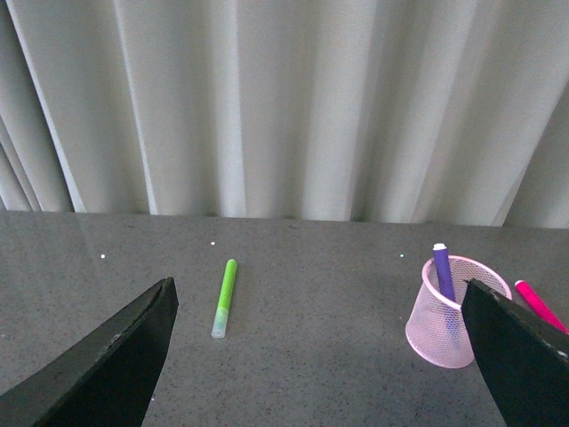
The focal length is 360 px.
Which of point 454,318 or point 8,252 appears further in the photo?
point 8,252

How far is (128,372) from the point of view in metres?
0.075

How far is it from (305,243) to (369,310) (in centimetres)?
16.6

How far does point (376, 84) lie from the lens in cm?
54.5

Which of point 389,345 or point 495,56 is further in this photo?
point 495,56

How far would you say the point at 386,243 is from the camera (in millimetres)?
606

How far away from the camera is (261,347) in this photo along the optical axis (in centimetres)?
41.2

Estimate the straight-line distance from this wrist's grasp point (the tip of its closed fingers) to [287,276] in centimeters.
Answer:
42.3

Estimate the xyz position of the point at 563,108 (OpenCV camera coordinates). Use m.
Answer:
(0.444, -0.176, 0.560)

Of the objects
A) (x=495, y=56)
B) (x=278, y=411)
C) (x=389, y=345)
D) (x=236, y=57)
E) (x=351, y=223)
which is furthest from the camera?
(x=351, y=223)

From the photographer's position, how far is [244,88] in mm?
516

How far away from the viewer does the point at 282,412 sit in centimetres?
34.7

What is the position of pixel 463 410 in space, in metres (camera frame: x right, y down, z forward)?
(0.183, 0.196, 0.359)

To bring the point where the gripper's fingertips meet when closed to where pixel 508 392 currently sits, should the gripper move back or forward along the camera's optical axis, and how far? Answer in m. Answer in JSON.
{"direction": "back", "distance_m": 0.019}

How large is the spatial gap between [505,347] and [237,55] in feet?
1.617

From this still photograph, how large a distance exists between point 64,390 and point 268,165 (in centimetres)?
55.7

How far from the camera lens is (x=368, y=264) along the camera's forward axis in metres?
0.555

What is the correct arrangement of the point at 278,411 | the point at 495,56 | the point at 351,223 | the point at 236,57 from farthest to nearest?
the point at 351,223, the point at 495,56, the point at 236,57, the point at 278,411

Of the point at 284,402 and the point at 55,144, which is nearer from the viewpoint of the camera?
the point at 284,402

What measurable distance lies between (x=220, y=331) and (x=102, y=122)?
0.394 m

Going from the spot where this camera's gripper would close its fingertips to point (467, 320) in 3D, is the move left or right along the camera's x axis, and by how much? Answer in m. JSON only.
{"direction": "right", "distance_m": 0.042}

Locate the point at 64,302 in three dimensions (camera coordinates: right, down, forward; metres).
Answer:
(-0.286, 0.109, 0.457)

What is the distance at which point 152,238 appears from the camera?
1.922ft

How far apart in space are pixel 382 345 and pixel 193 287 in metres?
0.259

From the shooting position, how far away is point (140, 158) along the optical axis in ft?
1.938

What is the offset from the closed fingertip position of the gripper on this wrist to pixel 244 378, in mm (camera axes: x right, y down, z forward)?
(-51, 149, 275)

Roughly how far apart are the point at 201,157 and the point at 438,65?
1.308 feet
